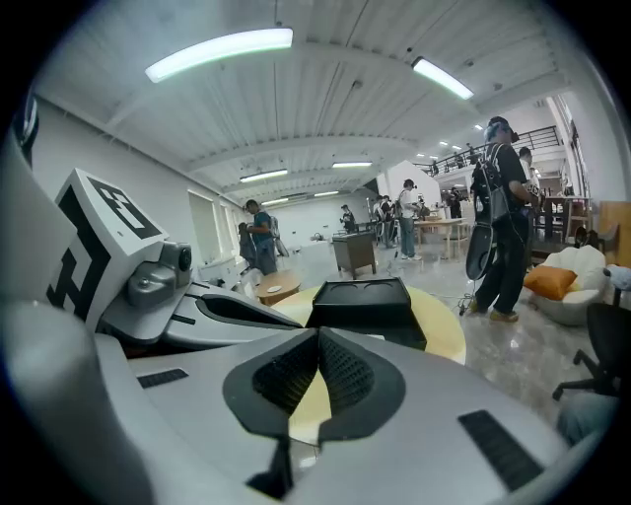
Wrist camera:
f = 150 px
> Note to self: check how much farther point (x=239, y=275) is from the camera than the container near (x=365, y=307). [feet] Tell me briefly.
10.4 ft farther.
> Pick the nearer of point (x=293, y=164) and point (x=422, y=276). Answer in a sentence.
I'd say point (x=422, y=276).
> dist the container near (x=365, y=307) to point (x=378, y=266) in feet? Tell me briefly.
approx 9.3 ft
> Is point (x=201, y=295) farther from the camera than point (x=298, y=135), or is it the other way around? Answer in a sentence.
My answer is point (x=298, y=135).
